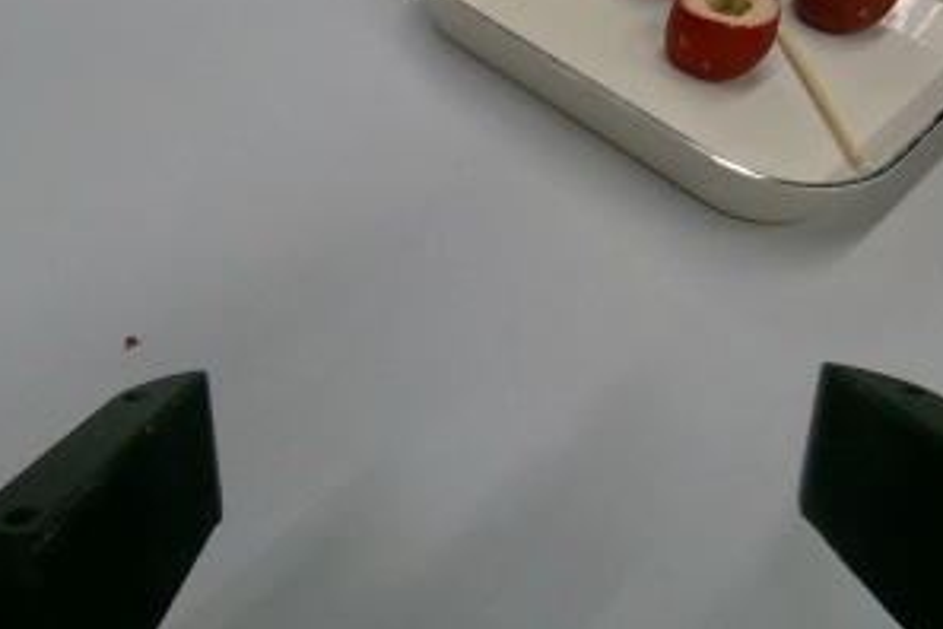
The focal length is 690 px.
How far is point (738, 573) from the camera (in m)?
0.124
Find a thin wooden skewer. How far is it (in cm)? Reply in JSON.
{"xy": [792, 49], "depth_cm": 20.7}
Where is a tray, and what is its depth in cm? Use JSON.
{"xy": [735, 138], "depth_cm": 18.6}
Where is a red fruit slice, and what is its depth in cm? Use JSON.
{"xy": [725, 11], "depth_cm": 19.3}
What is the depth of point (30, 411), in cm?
13.8
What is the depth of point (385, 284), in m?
0.158
